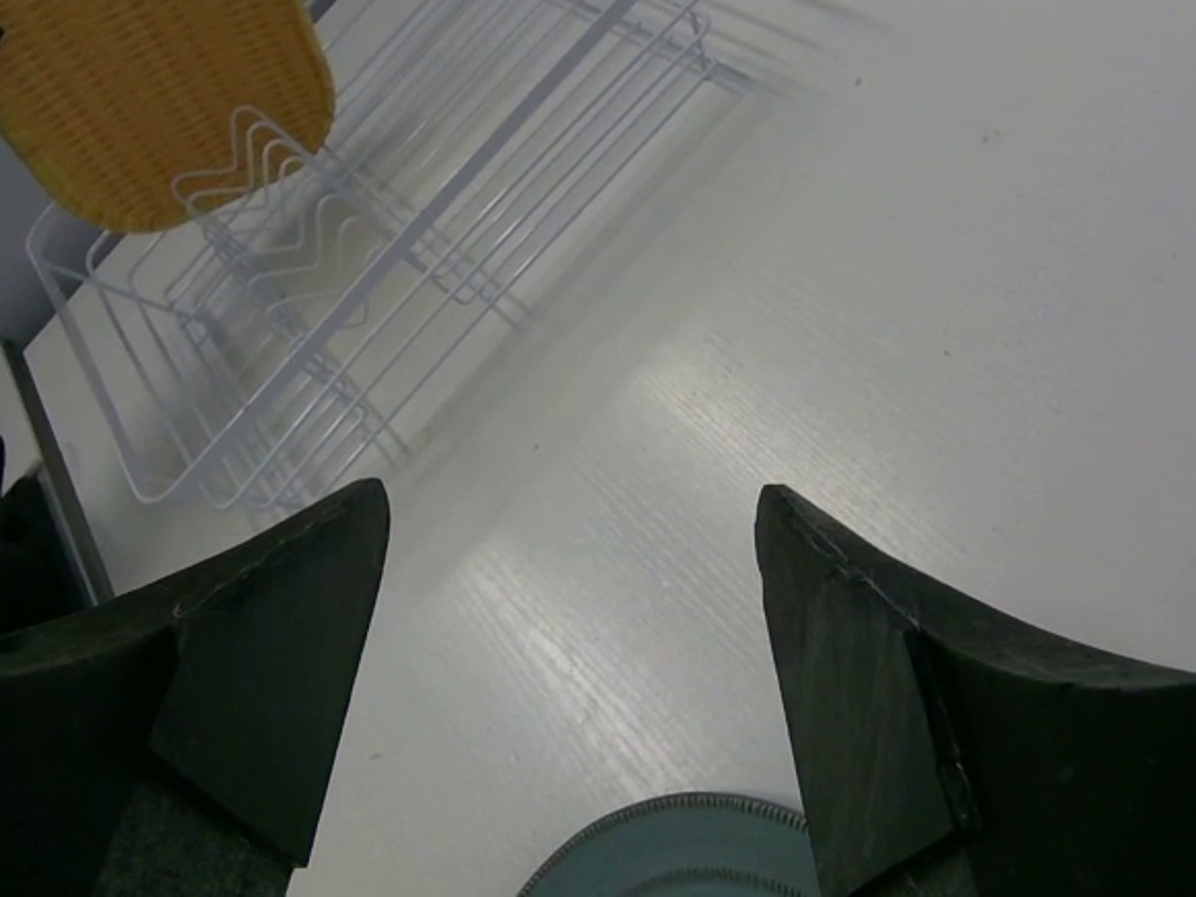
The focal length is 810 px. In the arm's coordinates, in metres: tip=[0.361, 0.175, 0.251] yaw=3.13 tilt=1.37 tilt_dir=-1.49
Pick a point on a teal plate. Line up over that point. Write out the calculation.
Teal plate: at (685, 862)
Going straight down, the gripper lands at: (820, 674)
Offset right in the image: about -0.060 m
Offset up in the image: about -0.072 m
Image right, in the arm's axes = (cos(yaw), sin(yaw)) = (cos(3.13), sin(3.13)) = (-1.000, 0.012)
Image up, in the arm's axes = (-sin(yaw), cos(yaw)) = (-0.012, -1.000)
Move = offset right * image right + offset up * image up = -0.060 * (-1.000, 0.012) + (-0.072) * (-0.012, -1.000) = (0.061, 0.071) m
Goal = tip + move = (0.361, 0.175) + (0.061, 0.071) = (0.422, 0.246) m
Distance to move = sqrt(0.061^2 + 0.071^2) = 0.094 m
Lined up to begin with (within 0.02 m)? 0.094 >= 0.02, so no
